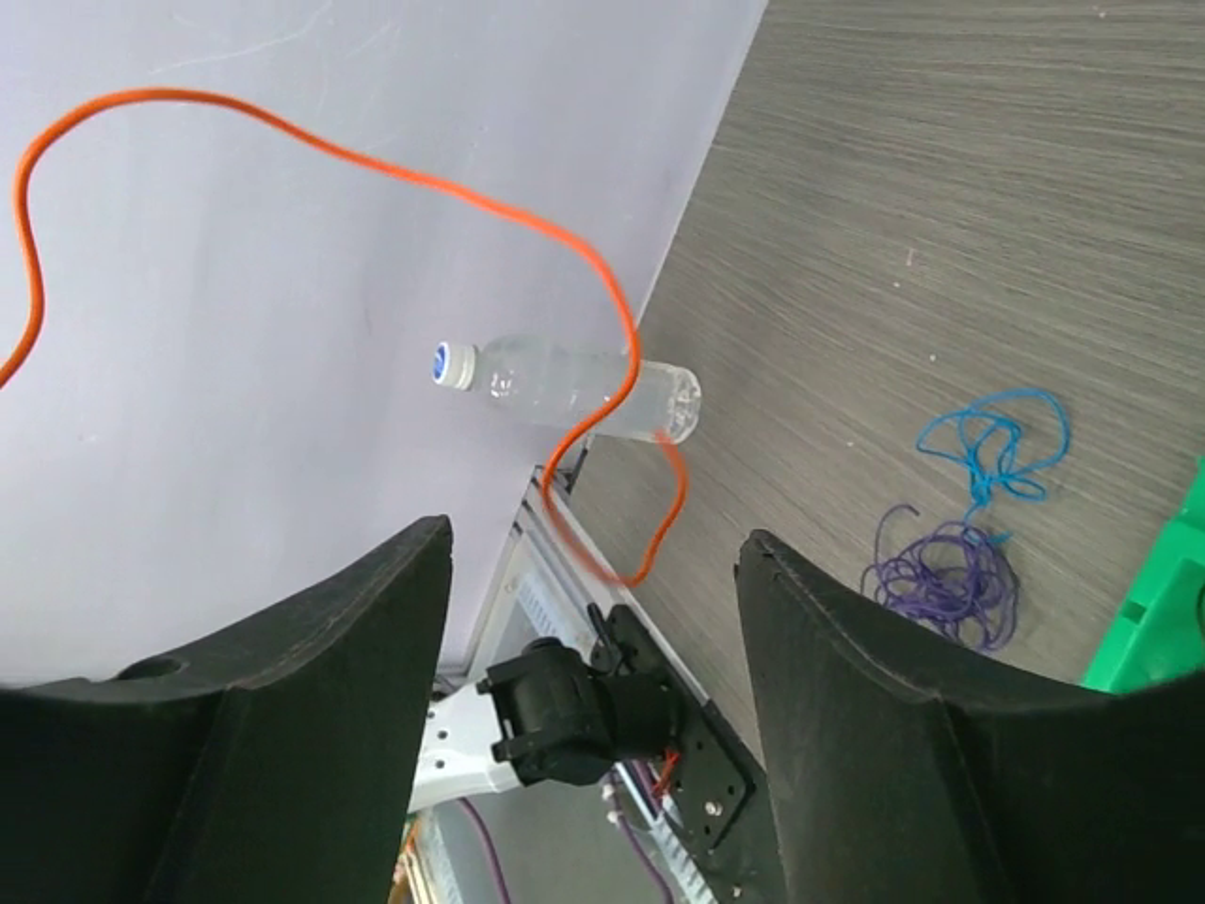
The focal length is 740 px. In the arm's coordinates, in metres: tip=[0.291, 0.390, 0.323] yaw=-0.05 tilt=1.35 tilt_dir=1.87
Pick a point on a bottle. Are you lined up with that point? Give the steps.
Bottle: at (550, 385)
Going straight down, the gripper lands at: (1184, 610)
Error right in the image ≈ -0.305 m
Error up in the image ≈ 0.168 m
Image right, in the arm's axes = (cos(yaw), sin(yaw)) = (cos(-0.05), sin(-0.05)) = (0.999, -0.050)
Image up, in the arm's axes = (-sin(yaw), cos(yaw)) = (0.050, 0.999)
Move = error right × image right + error up × image up = -0.305 × (0.999, -0.050) + 0.168 × (0.050, 0.999) = (-0.296, 0.183) m
New position = tip + move = (0.291, 0.390) + (-0.296, 0.183) = (-0.005, 0.573) m
Length of the move = √((-0.296)² + 0.183²) = 0.348 m
Lined up (within 0.02 m)? 0.348 ≥ 0.02, so no
